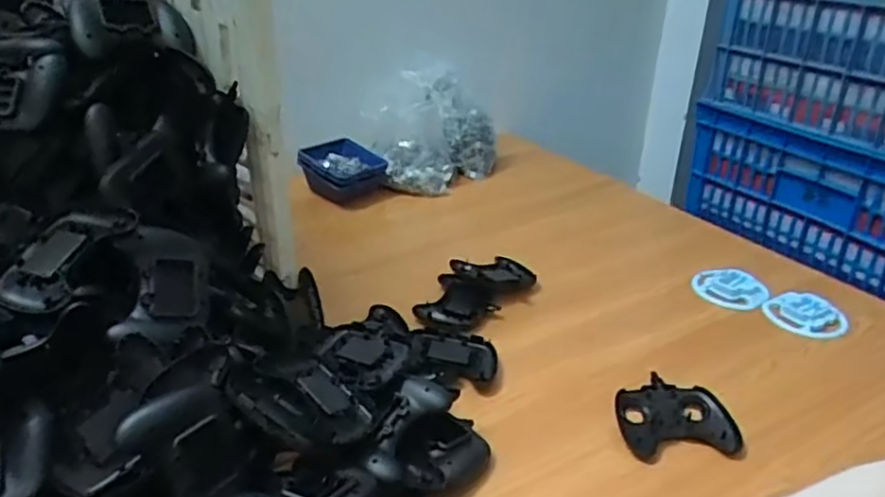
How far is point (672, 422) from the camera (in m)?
0.720
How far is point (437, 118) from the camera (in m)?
1.272
